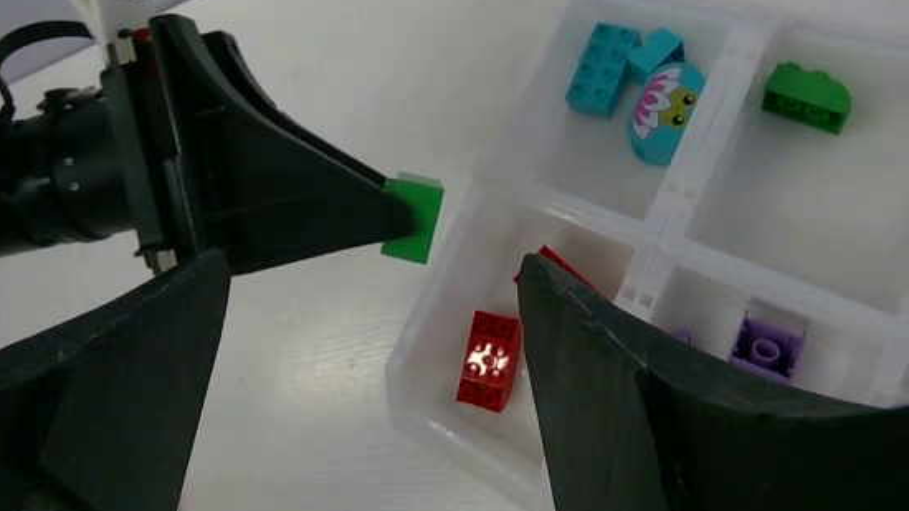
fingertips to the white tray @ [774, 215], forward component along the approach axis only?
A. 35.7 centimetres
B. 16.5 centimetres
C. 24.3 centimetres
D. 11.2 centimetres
B. 16.5 centimetres
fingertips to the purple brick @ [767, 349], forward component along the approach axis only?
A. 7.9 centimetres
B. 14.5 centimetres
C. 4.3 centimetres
A. 7.9 centimetres
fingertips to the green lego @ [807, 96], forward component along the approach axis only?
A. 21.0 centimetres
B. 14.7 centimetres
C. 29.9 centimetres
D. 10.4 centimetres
A. 21.0 centimetres
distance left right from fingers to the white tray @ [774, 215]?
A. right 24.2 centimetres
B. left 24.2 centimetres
A. right 24.2 centimetres
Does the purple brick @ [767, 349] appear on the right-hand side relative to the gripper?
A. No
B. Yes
B. Yes
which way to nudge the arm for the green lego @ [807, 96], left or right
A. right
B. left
A. right
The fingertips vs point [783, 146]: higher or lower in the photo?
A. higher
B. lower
B. lower
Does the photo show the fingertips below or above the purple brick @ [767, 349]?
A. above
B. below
A. above
